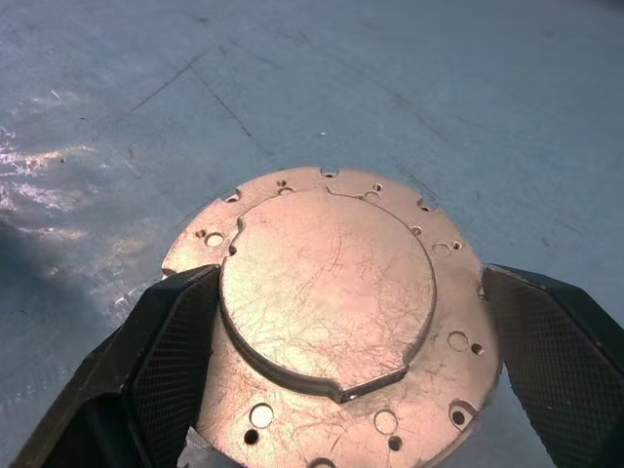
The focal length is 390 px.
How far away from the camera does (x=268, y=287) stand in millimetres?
94

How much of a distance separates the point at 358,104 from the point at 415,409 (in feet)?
0.61

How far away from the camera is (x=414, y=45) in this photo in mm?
268

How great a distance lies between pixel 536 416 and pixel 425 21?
0.29 m

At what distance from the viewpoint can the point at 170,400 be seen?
0.227ft

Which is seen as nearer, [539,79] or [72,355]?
[72,355]

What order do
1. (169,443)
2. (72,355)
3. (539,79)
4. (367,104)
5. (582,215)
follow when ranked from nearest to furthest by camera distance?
(169,443) < (72,355) < (582,215) < (367,104) < (539,79)

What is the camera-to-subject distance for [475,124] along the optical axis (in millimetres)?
228

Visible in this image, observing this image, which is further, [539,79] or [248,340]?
[539,79]

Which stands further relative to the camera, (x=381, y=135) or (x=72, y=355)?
(x=381, y=135)

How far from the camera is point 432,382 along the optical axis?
8.5cm

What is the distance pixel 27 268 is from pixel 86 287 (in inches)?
1.01

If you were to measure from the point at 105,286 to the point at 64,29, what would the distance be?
20.2 centimetres

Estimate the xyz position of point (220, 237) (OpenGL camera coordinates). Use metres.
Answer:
(-0.025, -0.001, -0.110)

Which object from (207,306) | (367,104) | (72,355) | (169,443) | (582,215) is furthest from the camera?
(367,104)

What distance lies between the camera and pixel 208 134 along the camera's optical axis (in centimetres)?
20.3

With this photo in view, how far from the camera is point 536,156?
0.709 feet

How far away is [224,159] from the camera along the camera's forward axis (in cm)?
19.4

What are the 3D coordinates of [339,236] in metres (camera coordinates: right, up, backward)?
(0.009, 0.000, -0.103)

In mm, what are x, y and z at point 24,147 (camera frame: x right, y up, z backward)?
(-138, 43, -186)

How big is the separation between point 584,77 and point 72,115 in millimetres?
329

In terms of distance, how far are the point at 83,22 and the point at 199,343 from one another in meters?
0.27

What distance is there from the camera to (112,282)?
5.89 inches
